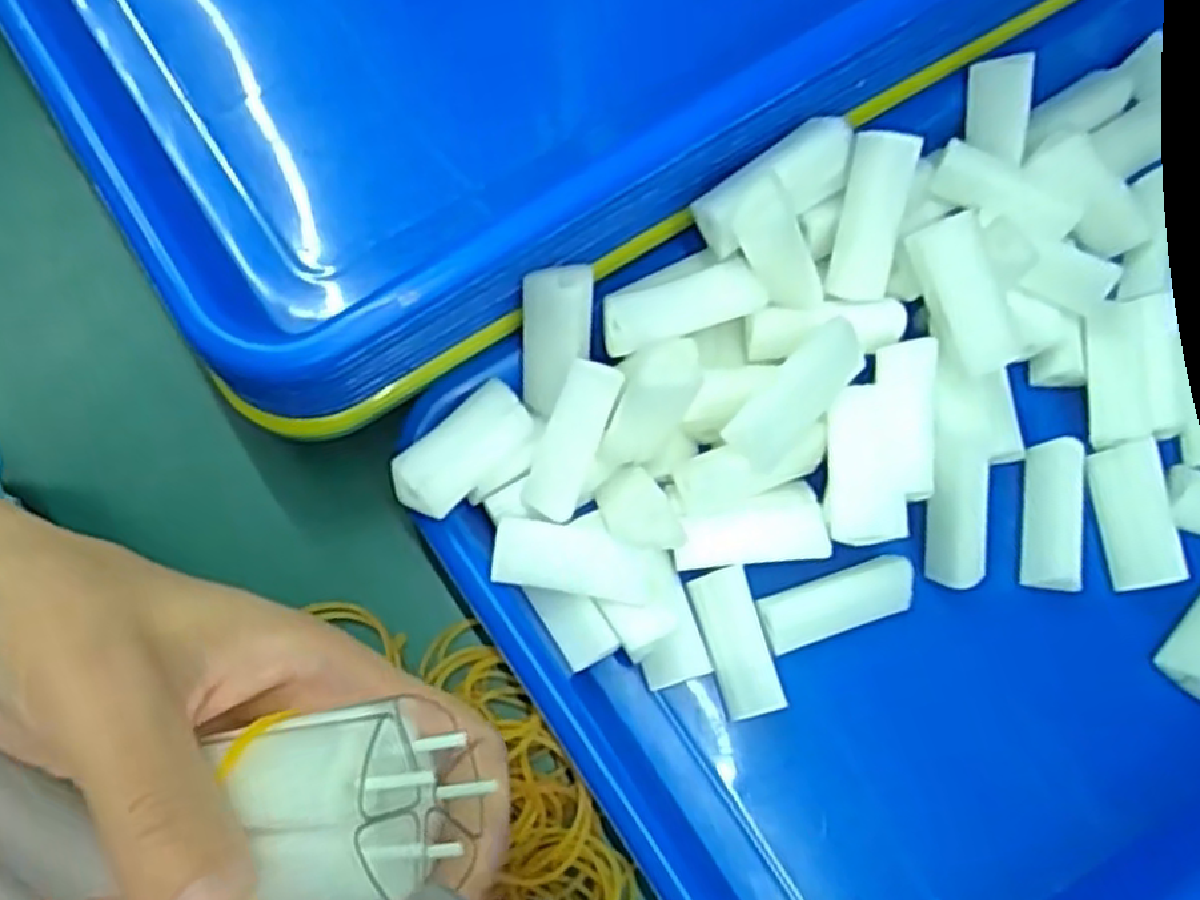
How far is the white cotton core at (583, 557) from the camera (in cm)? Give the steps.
Endpoints: (494, 546), (655, 574)
Physical span ≈ 4.9 cm
Span in pixels = √((655 − 494)² + (574 − 546)²) = 163 px
Focal length ≈ 970 px
Depth = focal length × physical span / span in pixels = 970 × 4.9 / 163 = 29.2 cm
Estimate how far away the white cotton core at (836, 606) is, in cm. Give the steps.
Endpoints: (764, 630), (914, 576)
Physical span ≈ 4.9 cm
Span in pixels = √((914 − 764)² + (630 − 576)²) = 159 px
Depth = focal length × physical span / span in pixels = 970 × 4.9 / 159 = 29.9 cm
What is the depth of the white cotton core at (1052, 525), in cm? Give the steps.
Endpoints: (1057, 439), (1051, 592)
Physical span ≈ 4.8 cm
Span in pixels = √((1057 − 1051)² + (592 − 439)²) = 153 px
Depth = focal length × physical span / span in pixels = 970 × 4.8 / 153 = 30.4 cm
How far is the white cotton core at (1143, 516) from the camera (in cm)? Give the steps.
Endpoints: (1117, 445), (1153, 589)
Physical span ≈ 4.7 cm
Span in pixels = √((1153 − 1117)² + (589 − 445)²) = 148 px
Depth = focal length × physical span / span in pixels = 970 × 4.7 / 148 = 30.8 cm
